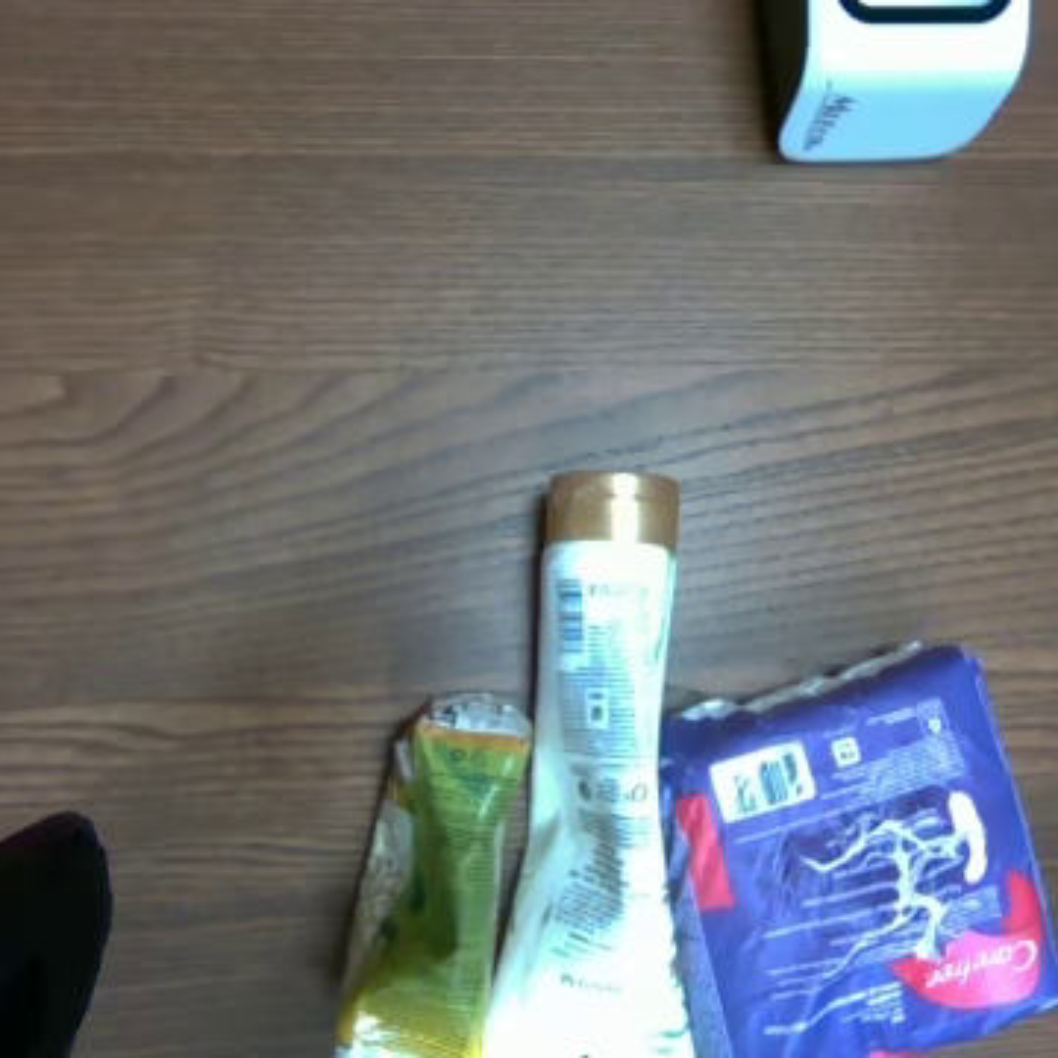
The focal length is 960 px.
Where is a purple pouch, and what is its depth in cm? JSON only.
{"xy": [859, 891], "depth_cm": 31.0}
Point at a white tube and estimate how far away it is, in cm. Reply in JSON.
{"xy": [583, 1003], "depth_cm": 31.7}
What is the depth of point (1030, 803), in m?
0.39
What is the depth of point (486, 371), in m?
0.38
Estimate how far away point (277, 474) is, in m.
0.36
